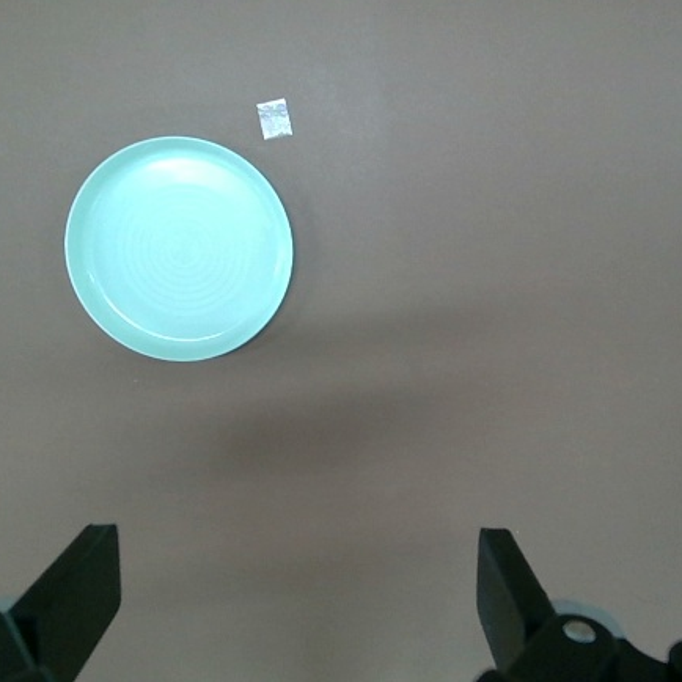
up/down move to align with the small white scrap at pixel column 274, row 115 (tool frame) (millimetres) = 194 up
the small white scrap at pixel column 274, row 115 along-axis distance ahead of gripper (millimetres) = 357
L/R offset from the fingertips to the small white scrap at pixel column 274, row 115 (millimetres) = 44 left
